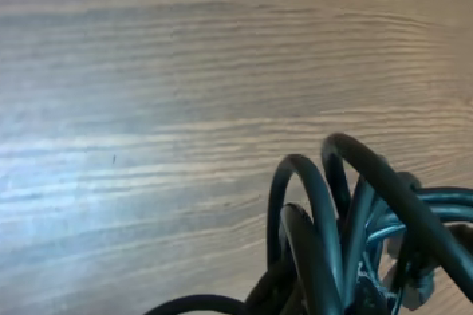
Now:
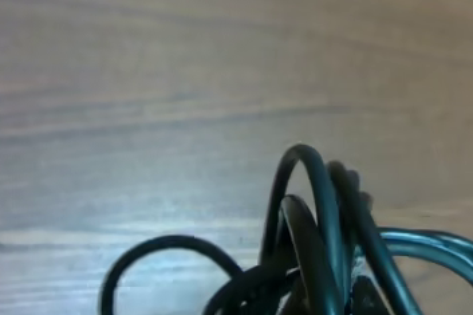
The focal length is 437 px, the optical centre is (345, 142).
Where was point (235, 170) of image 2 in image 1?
[101, 75]
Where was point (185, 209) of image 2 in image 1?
[38, 122]
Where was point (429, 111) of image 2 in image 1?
[330, 12]
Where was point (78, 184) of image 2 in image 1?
out of view
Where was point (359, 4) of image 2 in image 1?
out of view
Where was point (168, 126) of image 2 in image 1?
[2, 19]
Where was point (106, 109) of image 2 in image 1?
out of view
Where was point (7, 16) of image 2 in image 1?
out of view
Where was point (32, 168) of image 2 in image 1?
out of view
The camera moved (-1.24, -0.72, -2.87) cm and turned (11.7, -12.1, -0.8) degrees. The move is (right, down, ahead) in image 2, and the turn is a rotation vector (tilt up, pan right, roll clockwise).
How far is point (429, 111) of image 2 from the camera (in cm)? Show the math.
In image 1: (330, 12)
Lens distortion: small
Corrected for the turn = (330, 12) rotated by (-11.7, 12.1, 0.8) degrees = (423, 104)
Disparity in y = 104 - 111 = -7 px, too small to triangulate
Depth by eye ≈ 54.3 cm
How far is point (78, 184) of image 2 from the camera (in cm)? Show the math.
In image 1: out of view, so can't triangulate
Depth by eye ≈ 33.8 cm
